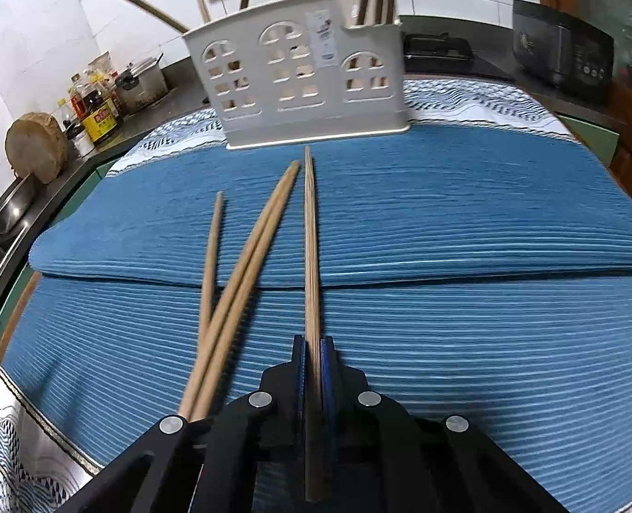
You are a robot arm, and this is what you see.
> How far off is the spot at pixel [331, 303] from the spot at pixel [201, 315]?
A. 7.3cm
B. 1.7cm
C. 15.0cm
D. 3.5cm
A.
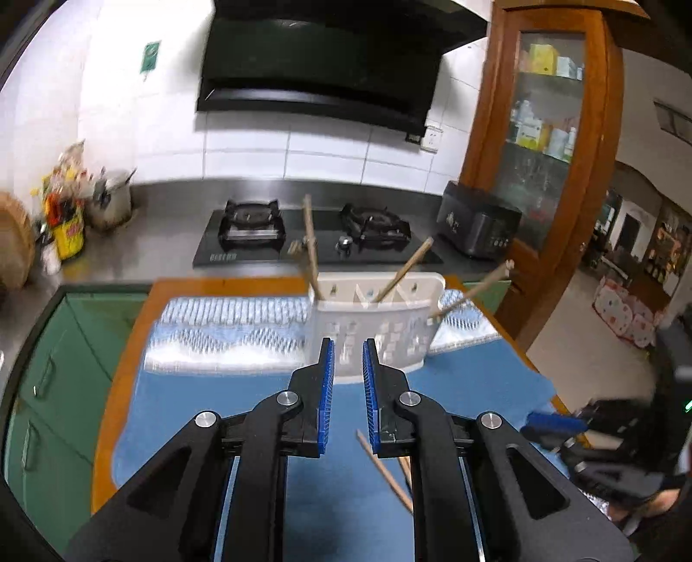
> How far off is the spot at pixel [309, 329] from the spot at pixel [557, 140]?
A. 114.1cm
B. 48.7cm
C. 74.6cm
A.
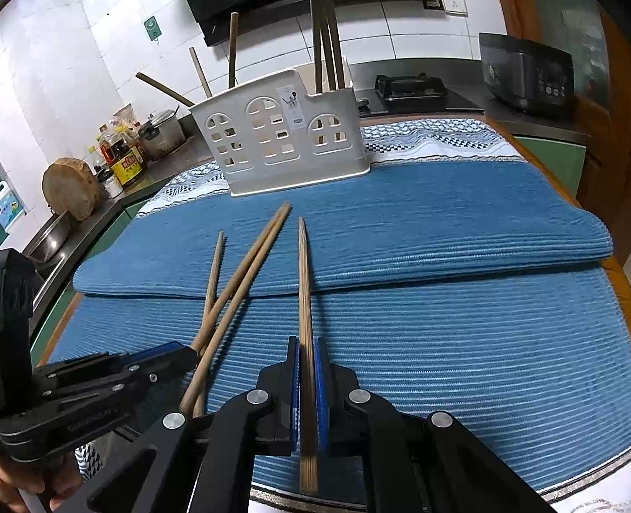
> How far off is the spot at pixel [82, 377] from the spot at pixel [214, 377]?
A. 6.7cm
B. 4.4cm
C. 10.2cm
C.
